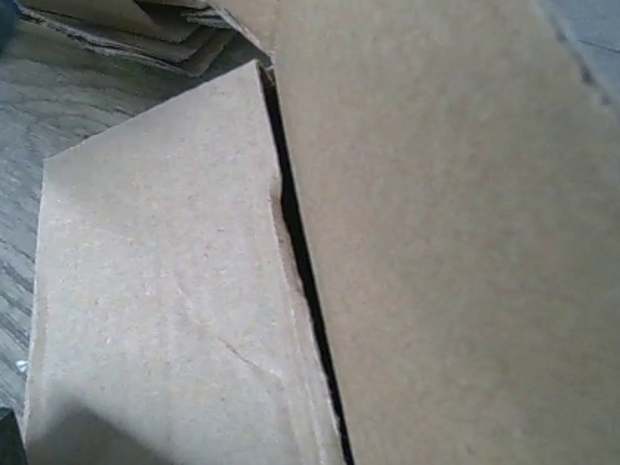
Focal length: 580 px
[request] Quick one: depth of pixel [201, 68]? Use a full sentence.
[reply] From the lens, pixel [201, 68] is about 28.9 centimeters away.
[request] Which lies at a shorter distance from the camera: pixel [89, 216] or pixel [206, 39]? Use a full sentence.
[reply] Between pixel [89, 216] and pixel [206, 39], the one that comes first in depth is pixel [89, 216].
[request] How far does the camera sit from pixel [172, 447]? Use a full sentence.
[reply] The camera depth at pixel [172, 447] is 8.7 centimeters.
[request] How far is it from pixel [228, 293] over to pixel [172, 447]? Use a full sentence.
[reply] The estimated distance from pixel [172, 447] to pixel [228, 293] is 2.6 centimeters.
